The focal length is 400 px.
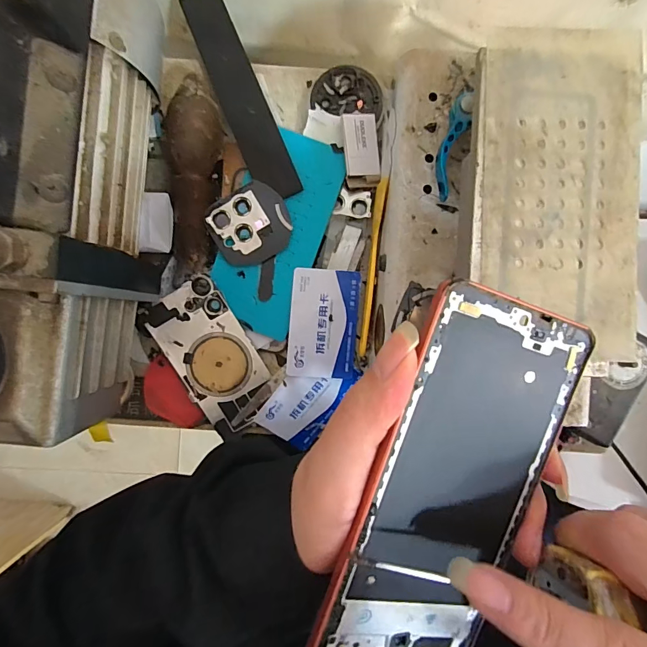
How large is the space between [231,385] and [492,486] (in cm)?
21.8

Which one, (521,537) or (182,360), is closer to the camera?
(521,537)

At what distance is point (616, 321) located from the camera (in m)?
0.203

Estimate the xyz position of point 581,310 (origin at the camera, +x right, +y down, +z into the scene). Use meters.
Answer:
(0.132, -0.007, 0.203)

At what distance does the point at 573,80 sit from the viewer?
20.0 cm

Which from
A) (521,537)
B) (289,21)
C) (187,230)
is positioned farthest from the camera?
(289,21)

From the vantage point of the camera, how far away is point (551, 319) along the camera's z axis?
15.6cm

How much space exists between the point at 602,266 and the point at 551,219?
36 millimetres

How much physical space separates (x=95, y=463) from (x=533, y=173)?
160.2 centimetres

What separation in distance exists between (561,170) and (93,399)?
11.36 inches

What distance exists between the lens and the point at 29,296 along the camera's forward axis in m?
0.186

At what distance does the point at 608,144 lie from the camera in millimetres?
202

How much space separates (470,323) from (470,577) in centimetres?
8.9

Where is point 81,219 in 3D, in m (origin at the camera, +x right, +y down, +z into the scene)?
(-0.132, -0.057, 0.217)

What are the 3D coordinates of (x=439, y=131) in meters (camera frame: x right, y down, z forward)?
(0.075, -0.123, 0.254)

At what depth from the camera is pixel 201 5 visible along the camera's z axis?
1.061 ft

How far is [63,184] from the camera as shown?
0.198 m

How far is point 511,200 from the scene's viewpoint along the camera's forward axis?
7.94 inches

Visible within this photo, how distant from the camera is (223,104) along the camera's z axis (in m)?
0.315

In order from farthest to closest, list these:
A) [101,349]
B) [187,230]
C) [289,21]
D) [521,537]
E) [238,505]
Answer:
[289,21] > [187,230] > [101,349] > [238,505] > [521,537]

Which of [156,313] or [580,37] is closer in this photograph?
[580,37]

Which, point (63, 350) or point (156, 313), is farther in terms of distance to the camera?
point (156, 313)

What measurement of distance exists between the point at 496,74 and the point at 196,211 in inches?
8.56
